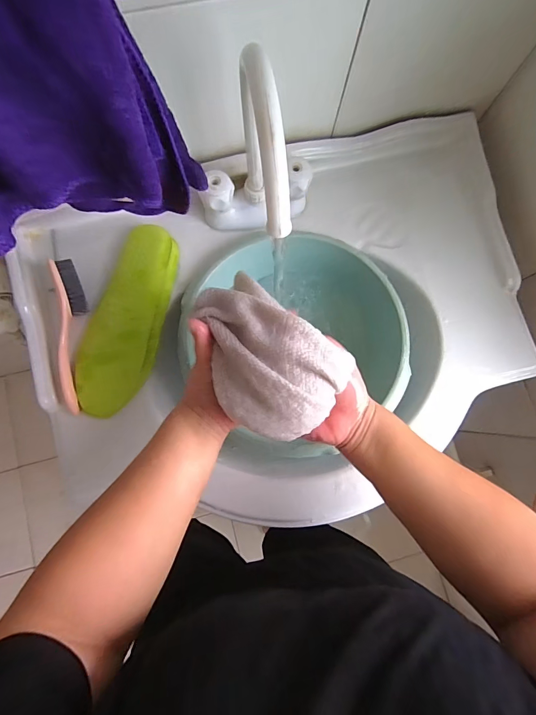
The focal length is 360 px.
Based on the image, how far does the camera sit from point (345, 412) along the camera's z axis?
338 millimetres

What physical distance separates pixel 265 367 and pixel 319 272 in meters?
0.29

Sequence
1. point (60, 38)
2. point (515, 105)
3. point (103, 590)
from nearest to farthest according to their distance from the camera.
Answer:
1. point (60, 38)
2. point (103, 590)
3. point (515, 105)

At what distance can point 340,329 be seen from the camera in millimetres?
544

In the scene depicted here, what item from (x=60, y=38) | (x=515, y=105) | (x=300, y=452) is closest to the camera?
(x=60, y=38)

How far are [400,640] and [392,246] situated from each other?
0.46 metres

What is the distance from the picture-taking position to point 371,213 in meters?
0.52

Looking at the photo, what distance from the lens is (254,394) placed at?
0.990ft

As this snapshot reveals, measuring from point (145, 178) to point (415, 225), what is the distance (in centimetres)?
42.1

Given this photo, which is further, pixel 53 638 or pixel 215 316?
pixel 215 316

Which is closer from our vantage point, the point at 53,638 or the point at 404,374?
the point at 53,638

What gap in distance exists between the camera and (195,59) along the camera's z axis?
0.36m

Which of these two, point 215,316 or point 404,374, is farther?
point 404,374

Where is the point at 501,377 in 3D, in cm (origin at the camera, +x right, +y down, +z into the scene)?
(31.9, 2.7, 48.6)

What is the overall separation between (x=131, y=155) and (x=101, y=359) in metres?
0.29

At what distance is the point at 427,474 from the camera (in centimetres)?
30.6

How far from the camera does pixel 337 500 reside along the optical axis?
43.5 centimetres

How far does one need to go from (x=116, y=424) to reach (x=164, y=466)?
16.1 centimetres

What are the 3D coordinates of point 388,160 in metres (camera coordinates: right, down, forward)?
(0.175, -0.285, 0.514)

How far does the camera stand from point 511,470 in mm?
722

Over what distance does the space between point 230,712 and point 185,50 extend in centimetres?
51.2

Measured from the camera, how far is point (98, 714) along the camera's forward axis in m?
0.20

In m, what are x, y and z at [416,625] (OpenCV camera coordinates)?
(0.088, 0.159, 0.211)
